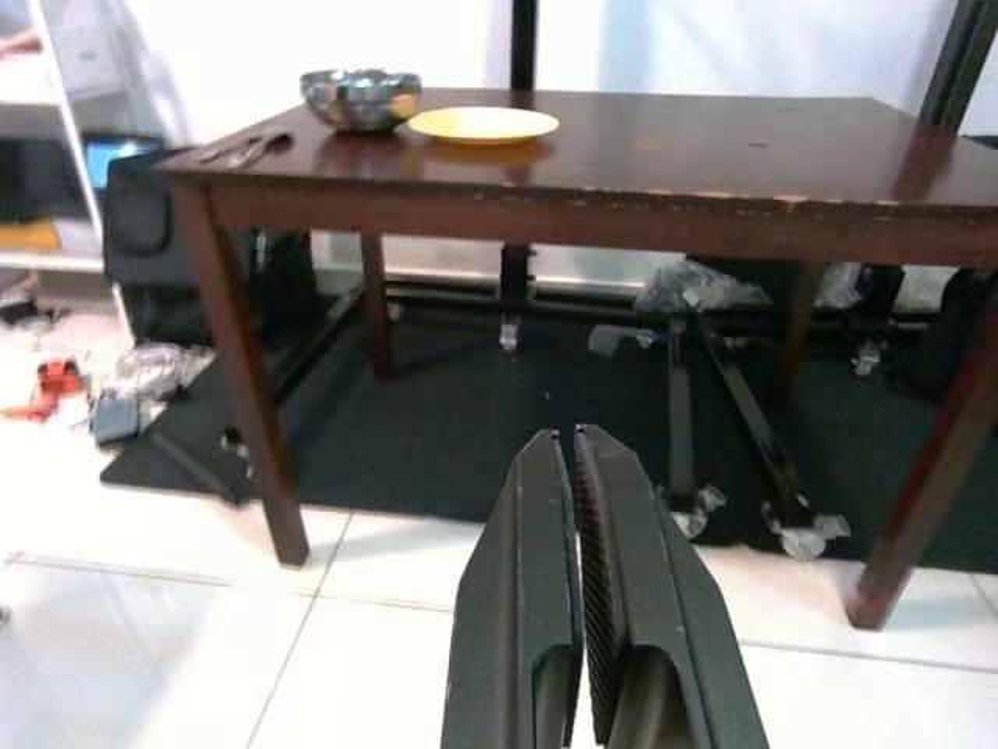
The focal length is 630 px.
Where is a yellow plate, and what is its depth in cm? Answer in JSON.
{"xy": [484, 122], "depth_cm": 85.3}
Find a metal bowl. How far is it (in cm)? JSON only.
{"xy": [359, 97], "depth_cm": 79.4}
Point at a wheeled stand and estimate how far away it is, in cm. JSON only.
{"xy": [758, 425], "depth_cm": 117.8}
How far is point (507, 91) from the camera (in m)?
1.16
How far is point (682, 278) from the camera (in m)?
1.61
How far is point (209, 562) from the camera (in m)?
1.05
